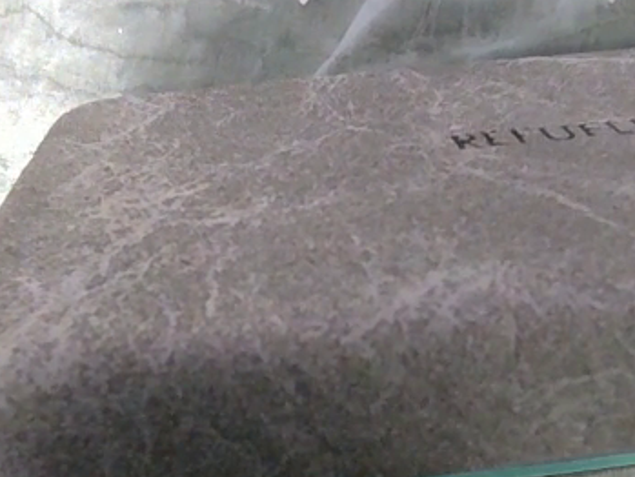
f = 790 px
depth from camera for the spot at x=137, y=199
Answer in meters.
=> Estimated at 0.08m.
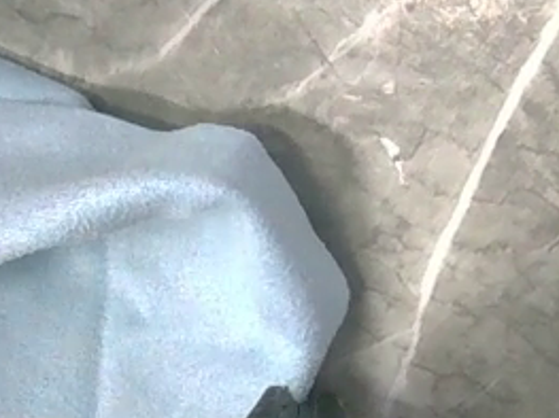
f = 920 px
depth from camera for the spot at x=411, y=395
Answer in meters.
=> Estimated at 0.14m.
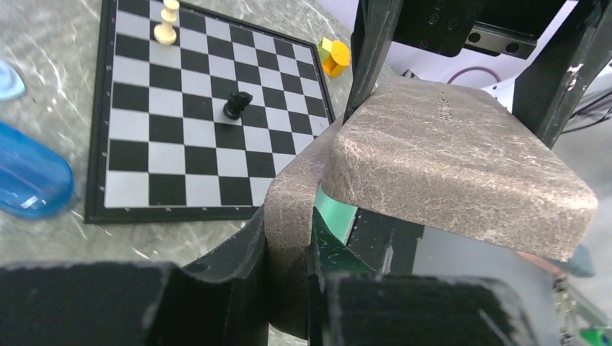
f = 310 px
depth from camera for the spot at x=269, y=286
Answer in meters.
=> Estimated at 0.10m.
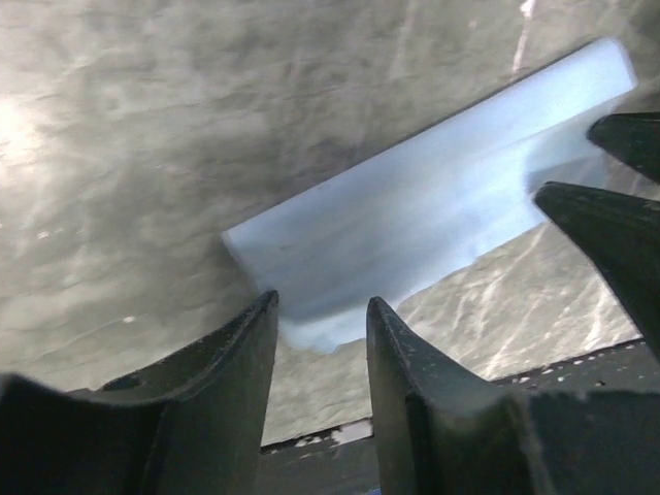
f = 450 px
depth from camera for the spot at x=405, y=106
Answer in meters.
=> Estimated at 0.13m.
